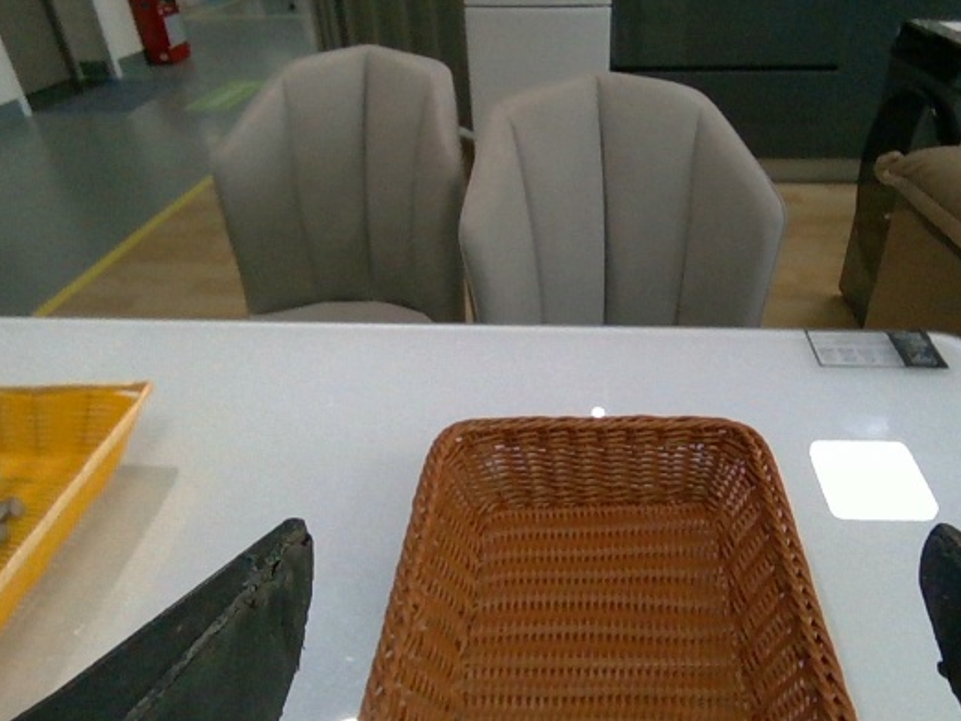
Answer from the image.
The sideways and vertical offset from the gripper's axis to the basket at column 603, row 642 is 2.1 cm to the right and 30.7 cm down.
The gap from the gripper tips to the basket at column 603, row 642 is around 39.1 cm.
